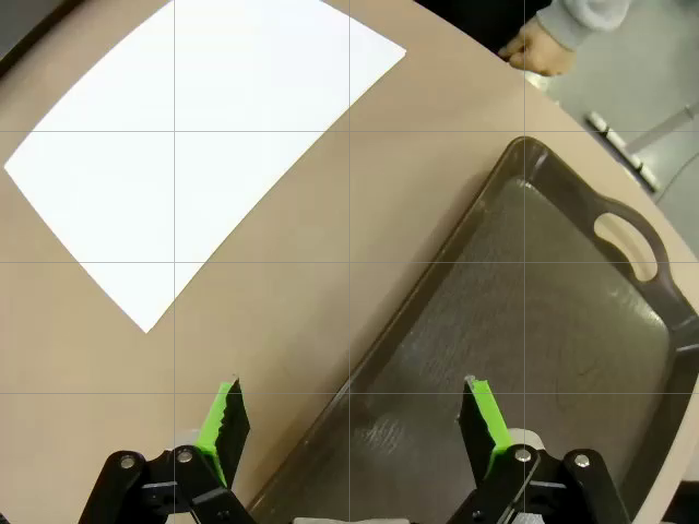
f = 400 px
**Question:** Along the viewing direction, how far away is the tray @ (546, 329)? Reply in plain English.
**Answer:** Somewhere near 26.6 cm.

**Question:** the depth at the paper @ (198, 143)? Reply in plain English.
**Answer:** Close to 25.9 cm.

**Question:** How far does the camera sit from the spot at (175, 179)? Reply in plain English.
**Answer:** It's 25.3 cm away.

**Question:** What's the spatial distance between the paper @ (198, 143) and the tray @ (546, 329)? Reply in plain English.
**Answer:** 28.8 cm

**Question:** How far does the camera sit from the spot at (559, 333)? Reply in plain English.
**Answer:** About 26.7 cm.

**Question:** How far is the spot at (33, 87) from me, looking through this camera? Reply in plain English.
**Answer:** The depth is 24.8 cm.

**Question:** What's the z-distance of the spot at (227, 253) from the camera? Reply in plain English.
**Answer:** About 24.9 cm from the camera.

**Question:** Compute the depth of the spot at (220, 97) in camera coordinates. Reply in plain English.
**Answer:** Approximately 26.8 cm.

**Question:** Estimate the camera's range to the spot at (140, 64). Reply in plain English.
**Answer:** Around 26.4 cm.

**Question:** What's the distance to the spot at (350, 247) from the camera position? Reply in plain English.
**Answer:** The camera is 26.2 cm from the spot at (350, 247).

